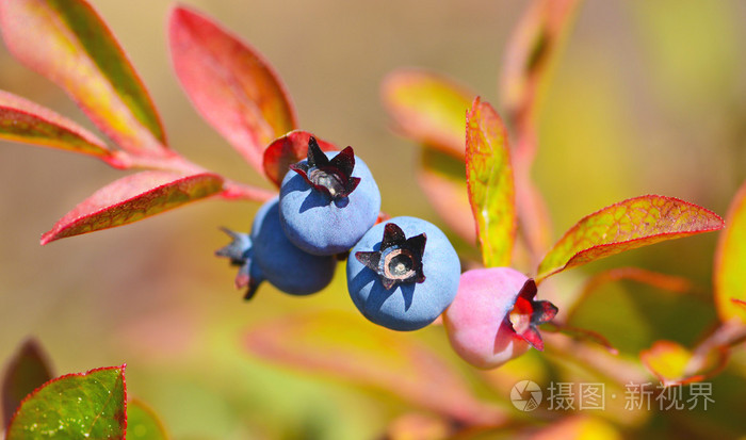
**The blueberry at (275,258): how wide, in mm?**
10

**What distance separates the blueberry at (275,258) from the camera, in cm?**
9.7

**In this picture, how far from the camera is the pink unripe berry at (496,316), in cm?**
9.3

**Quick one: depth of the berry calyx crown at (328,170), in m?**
0.089

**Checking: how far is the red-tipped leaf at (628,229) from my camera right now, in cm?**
9.2

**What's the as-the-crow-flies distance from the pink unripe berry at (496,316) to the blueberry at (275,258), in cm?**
2.2

